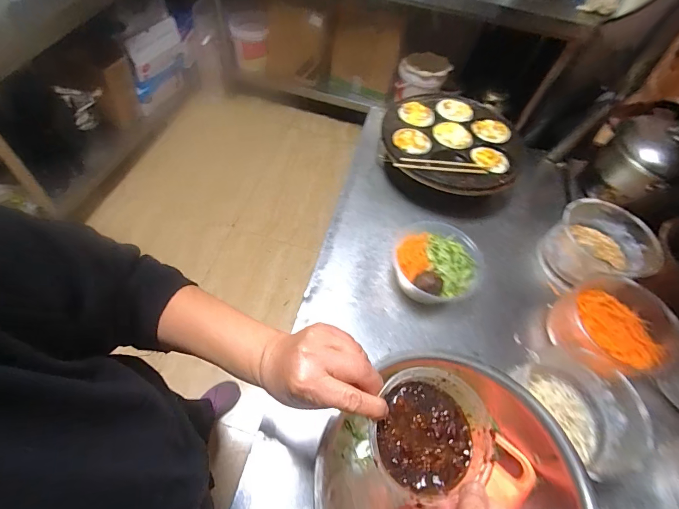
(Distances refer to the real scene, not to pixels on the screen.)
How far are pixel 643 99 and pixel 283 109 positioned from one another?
1727mm

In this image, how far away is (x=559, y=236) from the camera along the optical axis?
30.00 inches

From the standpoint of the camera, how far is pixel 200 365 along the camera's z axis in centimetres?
128.8

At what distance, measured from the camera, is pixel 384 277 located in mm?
709

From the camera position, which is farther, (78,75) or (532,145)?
(78,75)

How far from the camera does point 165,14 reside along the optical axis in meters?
1.622

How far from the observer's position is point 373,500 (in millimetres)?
476

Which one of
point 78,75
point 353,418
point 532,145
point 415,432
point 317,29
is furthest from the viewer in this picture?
point 317,29

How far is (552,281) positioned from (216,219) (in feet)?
4.456

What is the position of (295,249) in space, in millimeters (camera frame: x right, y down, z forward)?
(-207, -20, 1603)

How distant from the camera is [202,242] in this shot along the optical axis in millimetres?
1619

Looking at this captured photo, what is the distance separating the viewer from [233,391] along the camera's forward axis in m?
1.194

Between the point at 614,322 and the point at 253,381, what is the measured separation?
0.678 metres

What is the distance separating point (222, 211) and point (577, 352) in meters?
1.460

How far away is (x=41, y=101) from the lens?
4.502 ft

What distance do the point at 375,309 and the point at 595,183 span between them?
2.046 feet

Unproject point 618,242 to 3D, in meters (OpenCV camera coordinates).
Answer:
(0.579, -0.025, 0.800)

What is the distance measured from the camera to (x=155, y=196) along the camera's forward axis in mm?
1614

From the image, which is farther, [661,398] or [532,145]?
[532,145]

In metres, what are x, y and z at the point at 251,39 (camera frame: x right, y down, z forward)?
(-0.489, -1.170, 1.917)

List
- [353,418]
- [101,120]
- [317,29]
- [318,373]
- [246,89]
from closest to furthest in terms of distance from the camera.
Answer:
[318,373]
[353,418]
[101,120]
[317,29]
[246,89]

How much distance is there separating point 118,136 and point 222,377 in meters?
1.208

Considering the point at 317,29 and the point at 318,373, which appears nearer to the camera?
the point at 318,373
